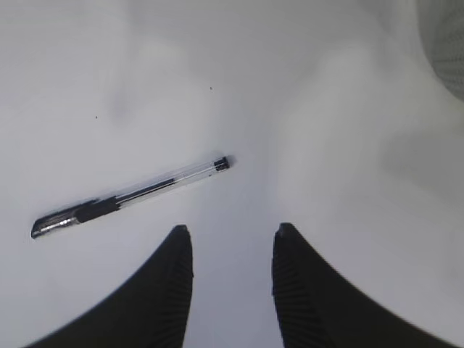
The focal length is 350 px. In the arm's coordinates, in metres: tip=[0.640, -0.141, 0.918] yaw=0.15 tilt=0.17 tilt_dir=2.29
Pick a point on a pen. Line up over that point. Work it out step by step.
Pen: pixel (148, 189)
Where the gripper would land: (243, 147)
Error right in the picture ≈ -0.065 m
Error up in the picture ≈ -0.030 m
Picture right, in the arm's axes = (cos(yaw), sin(yaw)) = (cos(0.15), sin(0.15)) = (0.989, 0.149)
Picture up, in the arm's axes = (-sin(yaw), cos(yaw)) = (-0.149, 0.989)
Move = error right * picture right + error up * picture up = -0.065 * (0.989, 0.149) + (-0.030) * (-0.149, 0.989) = (-0.060, -0.039) m
New position = tip + move = (0.640, -0.141) + (-0.060, -0.039) = (0.580, -0.180) m
Length of the move = sqrt((-0.060)^2 + (-0.039)^2) = 0.072 m
Lined up already (within 0.02 m)? 0.072 >= 0.02, so no
